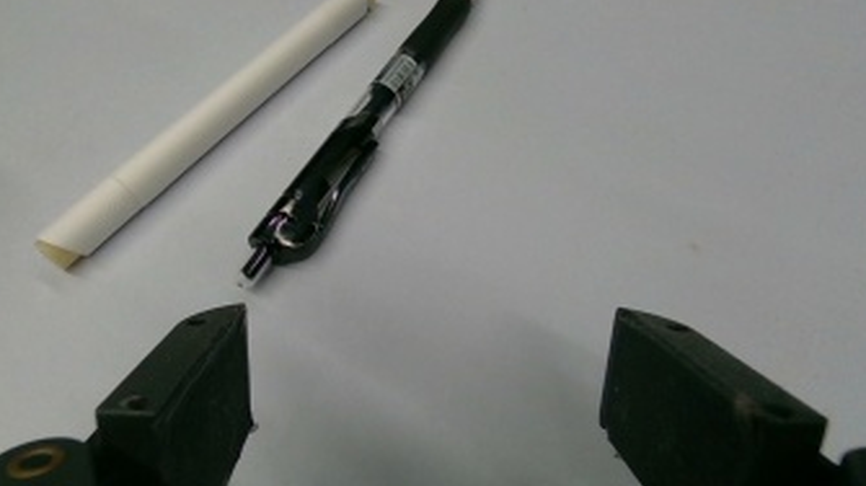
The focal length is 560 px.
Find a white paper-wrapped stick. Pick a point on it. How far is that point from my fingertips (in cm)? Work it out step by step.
Where the fingertips would meet: pixel (415, 342), depth: about 11.2 cm
White paper-wrapped stick: pixel (213, 127), depth: about 17.4 cm
Ahead = object depth - fingertip depth = 17.4 - 11.2 = 6.2 cm
Right of the fingertips: about -5.8 cm
Down from the fingertips: about -6.2 cm
Total distance = sqrt(ahead^2 + right^2 + down^2) = sqrt(6.2^2 + (-5.8)^2 + (-6.2)^2) = 10.5 cm
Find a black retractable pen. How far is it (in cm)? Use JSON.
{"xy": [363, 138], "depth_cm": 16.6}
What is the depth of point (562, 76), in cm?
18.6
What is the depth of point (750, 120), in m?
0.17
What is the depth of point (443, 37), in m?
0.19
